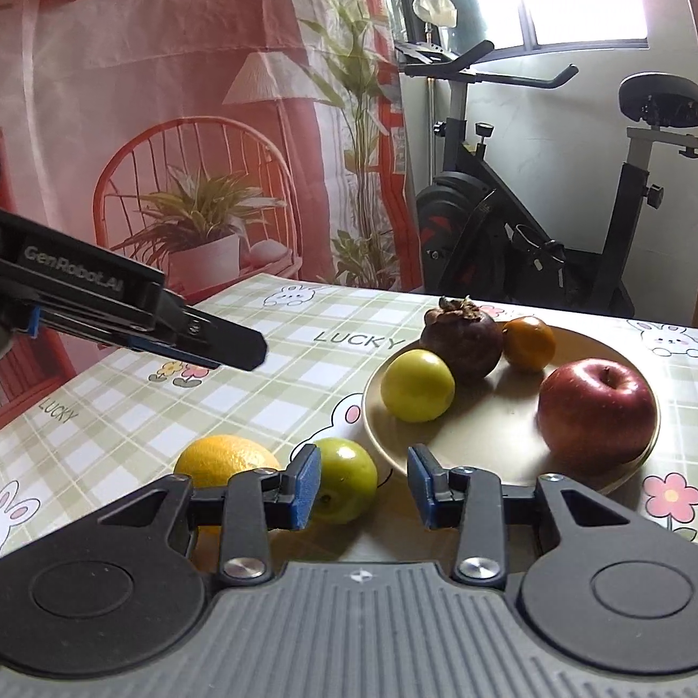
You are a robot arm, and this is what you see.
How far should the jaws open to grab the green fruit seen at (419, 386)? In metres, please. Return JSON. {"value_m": 0.047}
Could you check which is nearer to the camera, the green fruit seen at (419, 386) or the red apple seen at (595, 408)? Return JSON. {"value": "red apple"}
